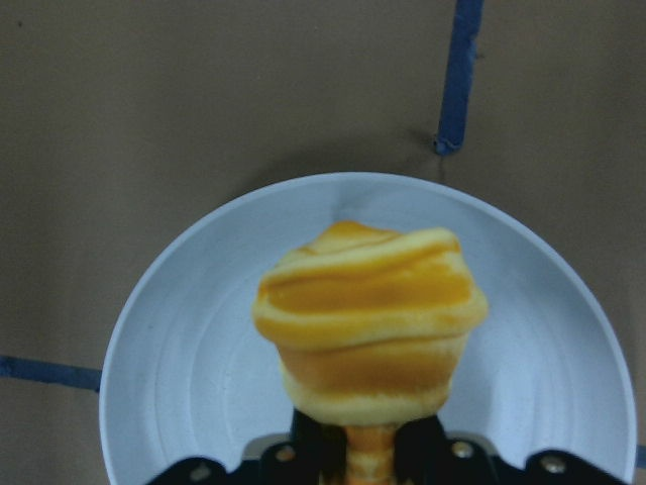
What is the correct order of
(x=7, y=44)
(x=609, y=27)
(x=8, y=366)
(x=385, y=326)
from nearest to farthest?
(x=385, y=326) → (x=609, y=27) → (x=7, y=44) → (x=8, y=366)

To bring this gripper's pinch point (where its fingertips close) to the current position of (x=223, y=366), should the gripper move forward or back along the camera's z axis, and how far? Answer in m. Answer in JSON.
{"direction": "forward", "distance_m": 0.043}

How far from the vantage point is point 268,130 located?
7.43 inches

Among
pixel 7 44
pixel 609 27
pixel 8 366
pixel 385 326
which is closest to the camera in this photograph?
pixel 385 326

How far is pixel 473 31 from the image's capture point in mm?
176

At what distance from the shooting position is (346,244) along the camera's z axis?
0.429 feet

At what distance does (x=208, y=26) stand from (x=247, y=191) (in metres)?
0.067

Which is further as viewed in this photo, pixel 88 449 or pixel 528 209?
pixel 88 449

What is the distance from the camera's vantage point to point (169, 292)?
7.13 inches

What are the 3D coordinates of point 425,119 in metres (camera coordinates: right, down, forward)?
(0.037, -0.047, 0.182)

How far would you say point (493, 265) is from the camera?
17.7 cm

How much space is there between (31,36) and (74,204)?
2.82 inches

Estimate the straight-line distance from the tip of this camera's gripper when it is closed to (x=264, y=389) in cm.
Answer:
5.8

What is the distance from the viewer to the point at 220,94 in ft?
0.620

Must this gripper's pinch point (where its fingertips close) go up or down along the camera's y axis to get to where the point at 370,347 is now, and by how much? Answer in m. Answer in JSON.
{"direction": "up", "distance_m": 0.032}

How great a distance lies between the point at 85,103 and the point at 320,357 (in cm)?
15.2

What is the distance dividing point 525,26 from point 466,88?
0.030 metres

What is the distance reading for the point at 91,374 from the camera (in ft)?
0.696

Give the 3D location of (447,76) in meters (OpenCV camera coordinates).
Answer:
(0.045, -0.062, 0.179)

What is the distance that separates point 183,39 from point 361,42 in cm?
7.2

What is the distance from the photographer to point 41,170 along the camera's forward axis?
20.2 centimetres

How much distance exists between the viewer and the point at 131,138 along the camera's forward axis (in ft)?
0.641

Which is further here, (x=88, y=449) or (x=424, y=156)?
(x=88, y=449)

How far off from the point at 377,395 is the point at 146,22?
169 millimetres

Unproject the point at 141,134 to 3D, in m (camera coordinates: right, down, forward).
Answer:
(-0.078, -0.044, 0.195)

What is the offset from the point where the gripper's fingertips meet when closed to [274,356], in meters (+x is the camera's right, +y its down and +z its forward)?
(-0.034, -0.010, 0.041)

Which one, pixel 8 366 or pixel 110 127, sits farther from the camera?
pixel 8 366
